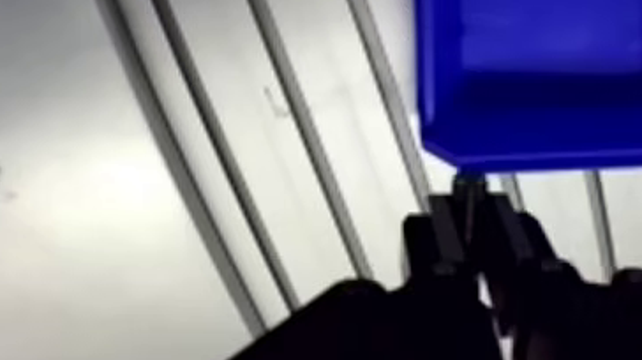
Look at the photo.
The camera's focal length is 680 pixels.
(1) what depth is the blue bin near (593,147) at
Solution: About 30.5 centimeters.
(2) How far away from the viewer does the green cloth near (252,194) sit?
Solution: I can't spot any green cloth.
(3) nearer the camera? pixel (94,159) or pixel (526,143)
Solution: Pixel (526,143).
